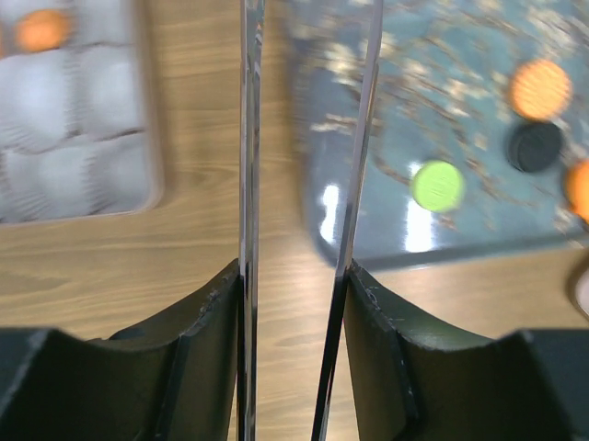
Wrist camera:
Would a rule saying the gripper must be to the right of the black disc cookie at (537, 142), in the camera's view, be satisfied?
No.
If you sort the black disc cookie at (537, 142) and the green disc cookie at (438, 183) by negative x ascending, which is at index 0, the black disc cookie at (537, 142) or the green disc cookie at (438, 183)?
The black disc cookie.
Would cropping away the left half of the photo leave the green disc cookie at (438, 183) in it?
Yes.
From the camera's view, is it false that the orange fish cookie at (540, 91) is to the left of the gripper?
Yes.
